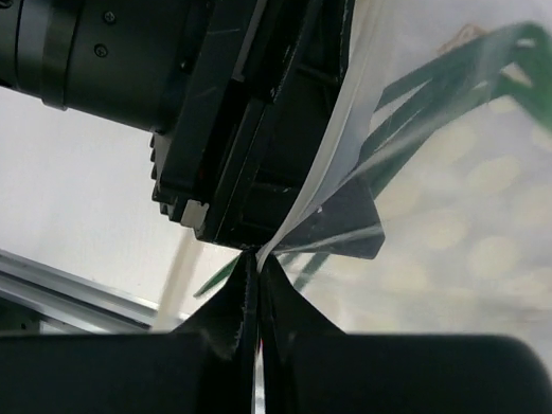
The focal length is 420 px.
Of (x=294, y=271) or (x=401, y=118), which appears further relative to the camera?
(x=294, y=271)

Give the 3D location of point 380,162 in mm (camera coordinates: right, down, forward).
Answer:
(75, -32, 301)

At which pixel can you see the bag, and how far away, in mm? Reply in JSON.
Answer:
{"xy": [472, 226], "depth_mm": 292}

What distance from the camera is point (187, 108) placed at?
11.4 cm

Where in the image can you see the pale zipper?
(340, 146)

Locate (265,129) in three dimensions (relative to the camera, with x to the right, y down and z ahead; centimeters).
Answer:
(-0.3, -2.3, 12.6)

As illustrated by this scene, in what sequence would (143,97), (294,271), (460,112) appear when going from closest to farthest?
(143,97)
(460,112)
(294,271)

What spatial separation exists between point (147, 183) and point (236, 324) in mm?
290

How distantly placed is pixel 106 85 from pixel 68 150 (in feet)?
0.95

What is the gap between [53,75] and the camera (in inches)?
4.40

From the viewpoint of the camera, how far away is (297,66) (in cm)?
12.0

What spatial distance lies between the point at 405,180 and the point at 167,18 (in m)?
0.23

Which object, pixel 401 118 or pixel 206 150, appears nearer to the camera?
pixel 206 150

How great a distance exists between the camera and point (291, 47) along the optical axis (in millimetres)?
117

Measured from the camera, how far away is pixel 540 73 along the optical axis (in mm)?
266

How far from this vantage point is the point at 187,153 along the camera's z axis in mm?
120

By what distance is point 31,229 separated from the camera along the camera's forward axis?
395mm

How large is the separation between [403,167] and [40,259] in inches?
13.59

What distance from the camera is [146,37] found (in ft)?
0.36
